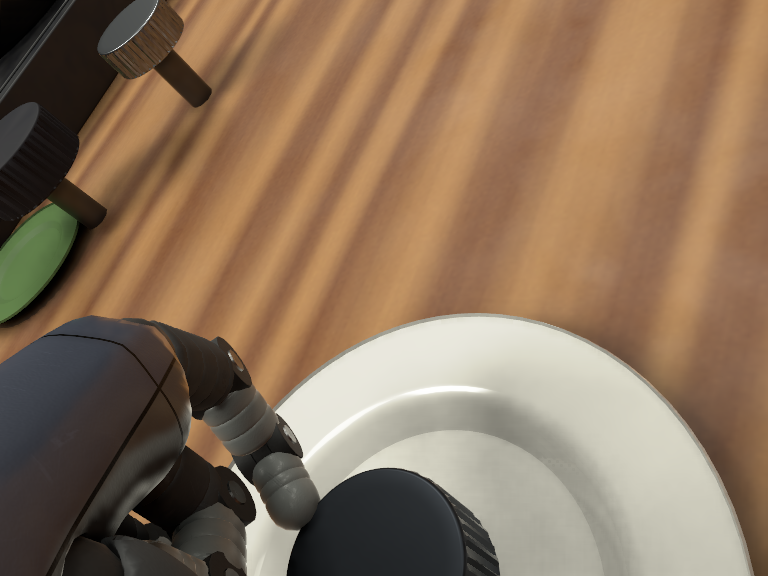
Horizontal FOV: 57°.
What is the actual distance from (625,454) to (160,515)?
0.388 ft

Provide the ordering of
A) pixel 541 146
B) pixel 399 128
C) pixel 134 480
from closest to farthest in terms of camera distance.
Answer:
pixel 134 480
pixel 541 146
pixel 399 128

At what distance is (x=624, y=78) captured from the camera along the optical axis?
28.6cm

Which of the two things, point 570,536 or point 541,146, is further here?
point 541,146

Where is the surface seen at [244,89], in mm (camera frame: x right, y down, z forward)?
(-90, -128, 461)

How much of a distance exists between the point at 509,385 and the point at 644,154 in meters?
0.105

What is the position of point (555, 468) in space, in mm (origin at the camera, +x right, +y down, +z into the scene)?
(50, 53, 208)

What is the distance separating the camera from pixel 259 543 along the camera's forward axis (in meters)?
0.242

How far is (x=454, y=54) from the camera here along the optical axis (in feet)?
1.171

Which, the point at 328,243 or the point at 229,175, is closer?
the point at 328,243

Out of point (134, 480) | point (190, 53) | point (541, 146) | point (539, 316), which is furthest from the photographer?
point (190, 53)

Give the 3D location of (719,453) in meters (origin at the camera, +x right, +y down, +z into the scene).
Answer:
(0.091, 0.045, 0.193)

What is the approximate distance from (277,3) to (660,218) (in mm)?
359

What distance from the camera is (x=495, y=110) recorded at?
318mm

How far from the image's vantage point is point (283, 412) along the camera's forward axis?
26.3 cm

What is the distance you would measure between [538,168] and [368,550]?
17.3 centimetres

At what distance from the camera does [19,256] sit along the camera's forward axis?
0.497 m

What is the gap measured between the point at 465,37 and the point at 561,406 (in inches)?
8.73

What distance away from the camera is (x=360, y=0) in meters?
0.441

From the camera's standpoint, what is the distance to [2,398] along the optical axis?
101 millimetres

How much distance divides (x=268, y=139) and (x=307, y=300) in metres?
0.134

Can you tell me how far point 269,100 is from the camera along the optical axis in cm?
43.5

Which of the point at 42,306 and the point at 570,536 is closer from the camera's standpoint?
the point at 570,536
